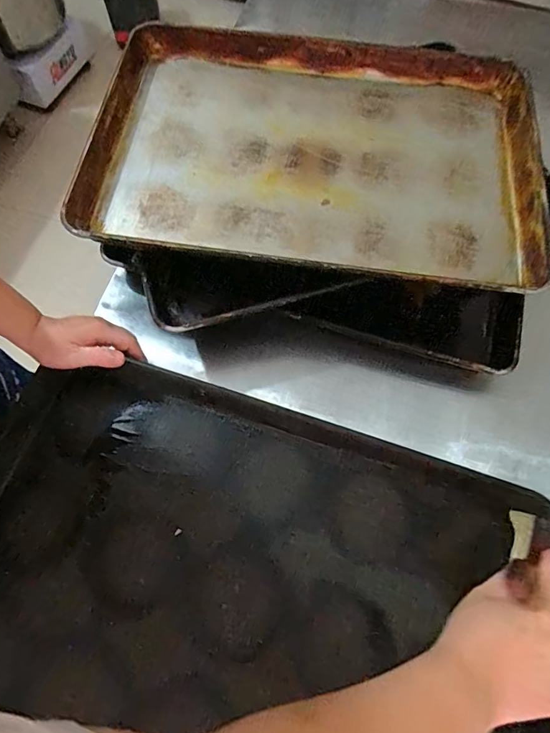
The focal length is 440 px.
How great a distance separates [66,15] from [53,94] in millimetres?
350

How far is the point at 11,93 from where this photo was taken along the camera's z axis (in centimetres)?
167.6

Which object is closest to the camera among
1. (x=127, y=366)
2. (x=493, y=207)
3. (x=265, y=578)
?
(x=265, y=578)

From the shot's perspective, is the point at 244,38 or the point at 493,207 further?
the point at 244,38

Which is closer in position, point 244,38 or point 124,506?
point 124,506

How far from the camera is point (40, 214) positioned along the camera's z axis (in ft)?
6.029

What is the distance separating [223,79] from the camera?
0.719 metres

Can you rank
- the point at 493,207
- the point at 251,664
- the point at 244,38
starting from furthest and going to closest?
the point at 244,38, the point at 493,207, the point at 251,664

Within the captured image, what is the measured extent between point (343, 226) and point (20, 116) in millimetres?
1863

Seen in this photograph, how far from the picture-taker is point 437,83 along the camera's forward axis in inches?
26.15

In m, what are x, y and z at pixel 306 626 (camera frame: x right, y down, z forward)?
(0.030, 0.255, 0.456)

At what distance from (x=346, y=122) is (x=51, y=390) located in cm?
57.1

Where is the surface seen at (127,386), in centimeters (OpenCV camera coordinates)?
(-18.3, 2.4, 54.4)

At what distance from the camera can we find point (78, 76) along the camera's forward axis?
1.976m

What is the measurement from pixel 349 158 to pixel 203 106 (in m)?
0.244

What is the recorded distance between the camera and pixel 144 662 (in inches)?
17.15

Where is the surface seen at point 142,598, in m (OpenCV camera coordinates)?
(-0.136, 0.235, 0.462)

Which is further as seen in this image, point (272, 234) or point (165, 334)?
point (165, 334)

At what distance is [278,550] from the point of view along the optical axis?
0.497 metres

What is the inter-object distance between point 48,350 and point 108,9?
2.284 metres

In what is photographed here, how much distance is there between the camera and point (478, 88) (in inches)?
26.03

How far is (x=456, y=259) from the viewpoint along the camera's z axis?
583 mm

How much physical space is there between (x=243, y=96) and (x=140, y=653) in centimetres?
75.6
